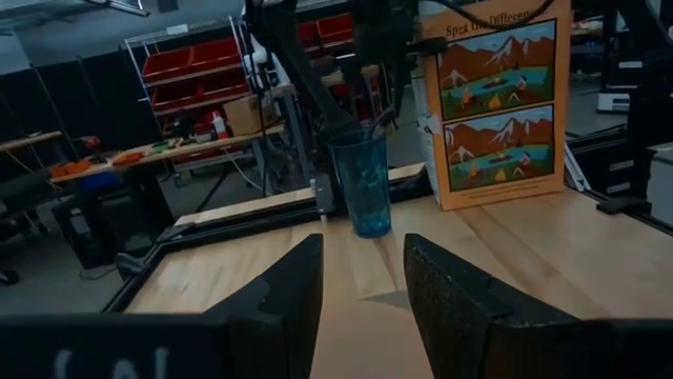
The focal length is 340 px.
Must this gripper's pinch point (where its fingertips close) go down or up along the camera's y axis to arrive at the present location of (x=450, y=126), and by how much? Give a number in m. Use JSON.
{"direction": "up", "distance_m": 0.121}

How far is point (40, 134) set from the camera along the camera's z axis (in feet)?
10.608

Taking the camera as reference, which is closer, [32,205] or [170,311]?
[170,311]

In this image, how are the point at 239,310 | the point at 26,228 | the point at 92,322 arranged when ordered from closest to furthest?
the point at 92,322
the point at 239,310
the point at 26,228

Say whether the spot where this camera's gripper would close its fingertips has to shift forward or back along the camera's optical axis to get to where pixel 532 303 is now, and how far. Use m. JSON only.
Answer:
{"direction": "back", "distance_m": 0.047}

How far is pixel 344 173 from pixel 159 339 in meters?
0.487

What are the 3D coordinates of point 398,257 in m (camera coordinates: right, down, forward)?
(0.083, 0.091, 0.478)

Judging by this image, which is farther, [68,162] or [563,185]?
[68,162]

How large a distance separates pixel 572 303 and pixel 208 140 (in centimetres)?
263.2

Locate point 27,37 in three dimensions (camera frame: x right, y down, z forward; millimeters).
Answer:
(-3780, -1883, 4103)

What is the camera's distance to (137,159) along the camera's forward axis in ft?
8.152

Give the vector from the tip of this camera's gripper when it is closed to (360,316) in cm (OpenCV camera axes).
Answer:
(1.3, 11.8, 26.9)

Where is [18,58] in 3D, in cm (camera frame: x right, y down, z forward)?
(-387.6, -162.0, 408.3)

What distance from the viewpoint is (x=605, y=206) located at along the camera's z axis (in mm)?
473

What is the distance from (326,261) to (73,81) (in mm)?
4308

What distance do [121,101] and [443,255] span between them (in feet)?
14.223

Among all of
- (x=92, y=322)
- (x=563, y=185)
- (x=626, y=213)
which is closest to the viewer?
(x=92, y=322)

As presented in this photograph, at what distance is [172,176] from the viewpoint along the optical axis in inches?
152.06

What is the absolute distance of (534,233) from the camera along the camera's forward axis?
0.461m

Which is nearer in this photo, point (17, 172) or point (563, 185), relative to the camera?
point (563, 185)

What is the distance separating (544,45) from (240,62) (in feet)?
11.595

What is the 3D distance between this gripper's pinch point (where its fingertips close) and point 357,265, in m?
0.380

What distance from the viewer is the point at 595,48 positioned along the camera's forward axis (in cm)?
383.9

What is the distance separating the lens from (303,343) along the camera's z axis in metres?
0.074

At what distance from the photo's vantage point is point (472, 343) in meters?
0.065

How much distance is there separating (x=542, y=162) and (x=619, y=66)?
150.68 inches

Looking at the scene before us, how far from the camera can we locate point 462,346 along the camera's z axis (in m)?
0.069
